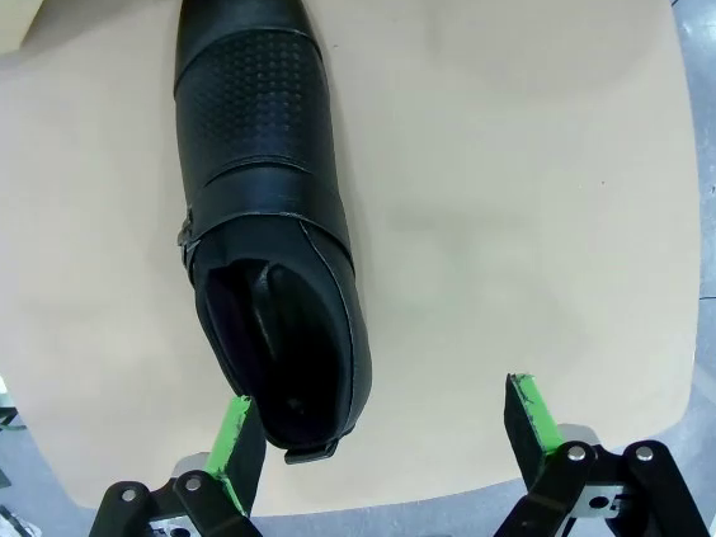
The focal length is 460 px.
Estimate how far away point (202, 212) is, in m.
0.18
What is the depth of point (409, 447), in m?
0.31
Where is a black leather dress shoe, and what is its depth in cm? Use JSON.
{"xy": [264, 232], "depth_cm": 17.2}
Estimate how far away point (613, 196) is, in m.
0.27
